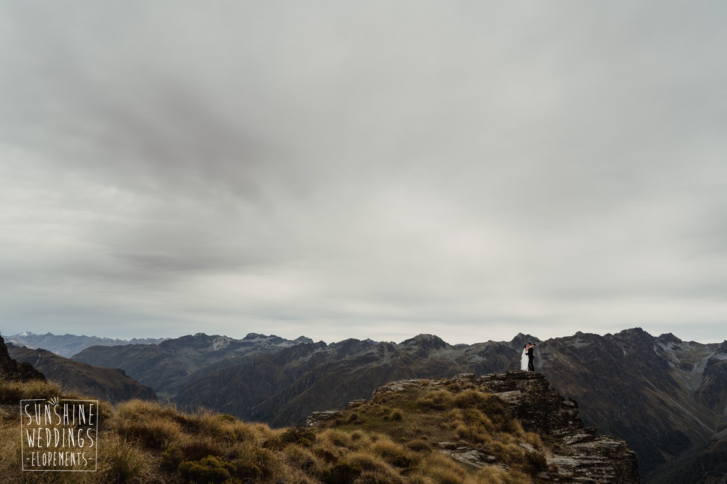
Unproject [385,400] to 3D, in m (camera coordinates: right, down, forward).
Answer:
(2.43, 17.41, 34.69)

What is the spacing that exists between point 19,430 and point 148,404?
7.15 metres

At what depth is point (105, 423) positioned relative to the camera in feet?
39.9

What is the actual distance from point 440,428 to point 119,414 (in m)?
21.6

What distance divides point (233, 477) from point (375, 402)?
28086mm

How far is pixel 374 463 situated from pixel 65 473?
37.8 ft

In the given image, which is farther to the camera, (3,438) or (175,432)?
(175,432)

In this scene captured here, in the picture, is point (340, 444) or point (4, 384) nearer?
point (4, 384)

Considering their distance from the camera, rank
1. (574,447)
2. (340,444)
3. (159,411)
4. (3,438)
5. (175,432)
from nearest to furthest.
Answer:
(3,438)
(175,432)
(159,411)
(340,444)
(574,447)

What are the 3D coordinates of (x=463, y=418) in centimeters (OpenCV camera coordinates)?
(833, 1473, 2642)

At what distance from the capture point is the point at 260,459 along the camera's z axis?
11734 millimetres

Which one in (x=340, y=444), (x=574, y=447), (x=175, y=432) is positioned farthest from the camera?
(x=574, y=447)

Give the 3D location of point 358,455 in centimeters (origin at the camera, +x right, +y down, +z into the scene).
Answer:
(-22, 1030, 1523)

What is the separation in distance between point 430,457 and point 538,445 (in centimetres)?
1112

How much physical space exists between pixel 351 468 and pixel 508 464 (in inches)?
487

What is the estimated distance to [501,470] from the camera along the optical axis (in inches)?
715

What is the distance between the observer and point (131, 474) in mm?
8914

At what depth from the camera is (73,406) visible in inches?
488

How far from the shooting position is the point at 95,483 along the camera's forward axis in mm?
7941

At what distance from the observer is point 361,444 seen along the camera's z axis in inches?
755

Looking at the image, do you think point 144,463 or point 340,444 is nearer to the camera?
point 144,463

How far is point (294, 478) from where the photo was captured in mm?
11133

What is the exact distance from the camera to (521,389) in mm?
31438
